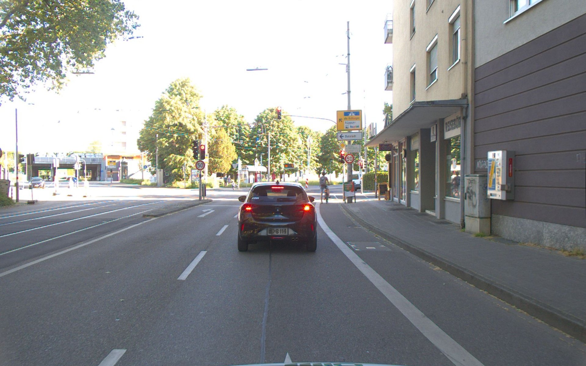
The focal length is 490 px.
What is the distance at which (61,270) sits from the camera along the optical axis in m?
8.18

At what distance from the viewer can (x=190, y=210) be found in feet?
77.0

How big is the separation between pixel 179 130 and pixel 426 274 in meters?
66.6

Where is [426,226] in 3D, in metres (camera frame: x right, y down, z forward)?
(3.68, 1.27, 14.09)

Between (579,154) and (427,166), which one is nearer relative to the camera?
(579,154)

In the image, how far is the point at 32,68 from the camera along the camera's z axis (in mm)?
28723

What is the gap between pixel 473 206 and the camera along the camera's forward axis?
1200 cm

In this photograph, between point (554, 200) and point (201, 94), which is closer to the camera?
point (554, 200)

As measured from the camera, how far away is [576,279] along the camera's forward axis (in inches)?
266

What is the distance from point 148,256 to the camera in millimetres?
9808

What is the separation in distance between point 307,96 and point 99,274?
76.8 ft

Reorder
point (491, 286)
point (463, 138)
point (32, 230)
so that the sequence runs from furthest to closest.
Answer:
point (32, 230) → point (463, 138) → point (491, 286)

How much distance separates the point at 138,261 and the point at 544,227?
7.80m

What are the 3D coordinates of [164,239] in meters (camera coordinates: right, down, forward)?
(-3.38, 1.44, 12.45)

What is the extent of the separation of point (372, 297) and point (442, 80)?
36.3 feet

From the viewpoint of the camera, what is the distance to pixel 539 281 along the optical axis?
6.81 m

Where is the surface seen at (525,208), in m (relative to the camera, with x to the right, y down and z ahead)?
(4.75, 0.56, 10.30)

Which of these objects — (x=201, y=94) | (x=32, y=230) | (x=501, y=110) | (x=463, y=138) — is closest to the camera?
(x=501, y=110)

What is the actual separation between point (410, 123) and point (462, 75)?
4.21 meters

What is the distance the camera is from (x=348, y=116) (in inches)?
1179

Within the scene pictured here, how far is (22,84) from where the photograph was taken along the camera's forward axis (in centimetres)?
3340

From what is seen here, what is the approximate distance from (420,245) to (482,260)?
2.29m

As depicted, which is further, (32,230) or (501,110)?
(32,230)
